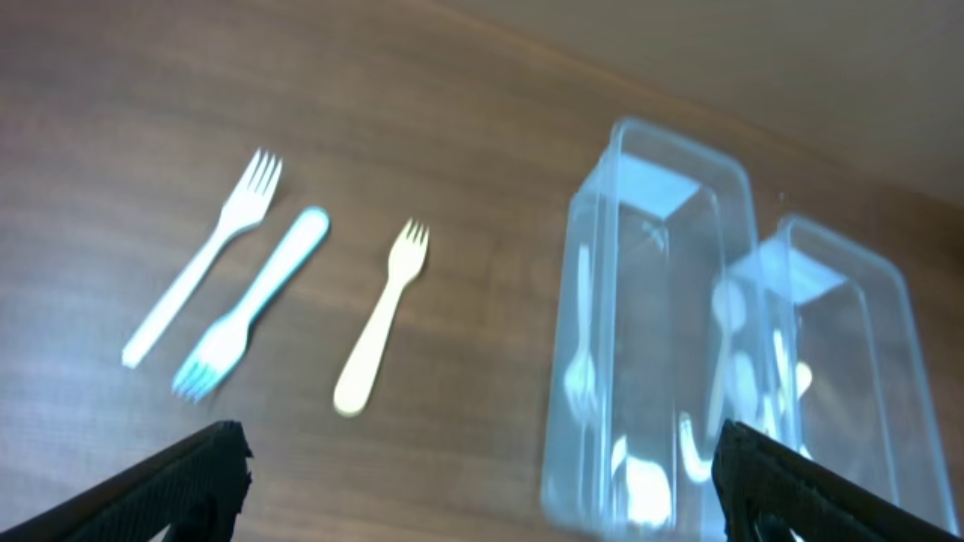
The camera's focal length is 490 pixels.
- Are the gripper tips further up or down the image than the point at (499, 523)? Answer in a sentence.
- In the image, the gripper tips appear further up.
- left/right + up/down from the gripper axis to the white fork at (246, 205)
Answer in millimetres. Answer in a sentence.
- The sideways and vertical offset from the gripper's axis to the white fork at (246, 205) is 179 mm left and 45 mm down.
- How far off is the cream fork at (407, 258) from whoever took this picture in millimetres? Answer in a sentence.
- The cream fork at (407, 258) appears at a camera distance of 391 mm.
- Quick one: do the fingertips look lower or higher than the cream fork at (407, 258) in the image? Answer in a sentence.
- In the image, the fingertips appear lower than the cream fork at (407, 258).
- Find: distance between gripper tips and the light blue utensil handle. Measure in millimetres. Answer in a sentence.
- The gap from the gripper tips to the light blue utensil handle is around 313 mm.
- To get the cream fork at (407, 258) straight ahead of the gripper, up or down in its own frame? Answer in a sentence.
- For pointing at the cream fork at (407, 258), the required vertical shift in gripper coordinates is down.
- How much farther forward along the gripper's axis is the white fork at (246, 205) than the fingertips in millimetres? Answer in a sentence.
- Counting only the direction the gripper points, the white fork at (246, 205) is ahead of the jaw tips by 283 mm.
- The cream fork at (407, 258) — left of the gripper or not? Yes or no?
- Yes
